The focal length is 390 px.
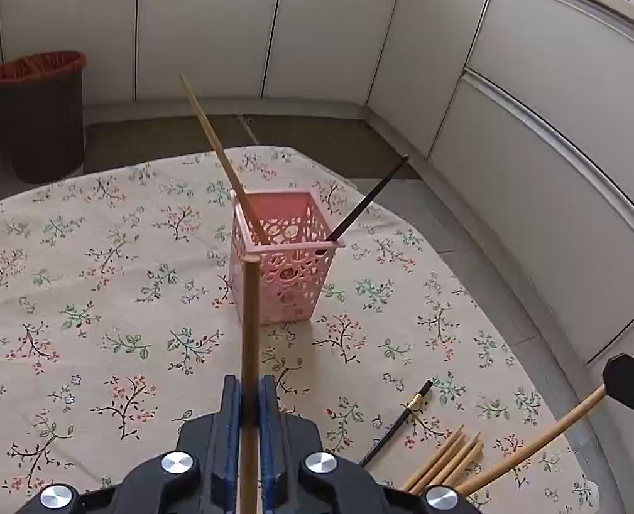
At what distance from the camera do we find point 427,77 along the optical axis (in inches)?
42.11

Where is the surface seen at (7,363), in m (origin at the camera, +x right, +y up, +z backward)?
(-0.264, -0.088, -0.245)

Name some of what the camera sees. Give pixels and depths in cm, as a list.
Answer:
- floral tablecloth (76, 334): 28.9 cm
- pink basket (283, 272): 30.9 cm
- wooden chopstick (249, 321): 11.6 cm

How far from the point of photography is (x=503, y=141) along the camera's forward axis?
87.3 cm

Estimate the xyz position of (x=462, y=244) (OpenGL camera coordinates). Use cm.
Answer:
(40.9, 4.1, -103.2)

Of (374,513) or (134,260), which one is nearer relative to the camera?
(374,513)

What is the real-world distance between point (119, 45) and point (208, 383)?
1026mm

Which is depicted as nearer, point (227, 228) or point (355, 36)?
point (227, 228)

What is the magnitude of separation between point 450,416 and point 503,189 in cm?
74.2

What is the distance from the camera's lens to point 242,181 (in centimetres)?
49.2

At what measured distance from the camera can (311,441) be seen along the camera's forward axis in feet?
0.291

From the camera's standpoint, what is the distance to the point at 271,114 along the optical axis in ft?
4.196

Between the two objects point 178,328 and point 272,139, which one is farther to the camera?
point 272,139

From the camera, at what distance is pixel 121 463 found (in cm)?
22.6

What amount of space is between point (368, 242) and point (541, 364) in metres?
0.625

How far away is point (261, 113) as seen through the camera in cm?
126.1

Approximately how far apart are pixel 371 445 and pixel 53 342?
0.290 metres

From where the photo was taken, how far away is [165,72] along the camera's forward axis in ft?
3.302
